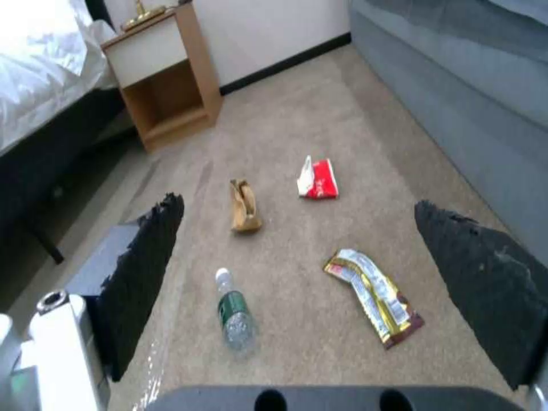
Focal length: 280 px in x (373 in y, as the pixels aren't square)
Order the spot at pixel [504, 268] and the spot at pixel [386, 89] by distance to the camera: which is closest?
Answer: spot at pixel [504, 268]
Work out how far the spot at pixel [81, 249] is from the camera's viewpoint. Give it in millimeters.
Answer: 1031
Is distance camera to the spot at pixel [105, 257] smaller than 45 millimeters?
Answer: nope
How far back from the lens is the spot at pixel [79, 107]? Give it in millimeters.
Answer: 1220
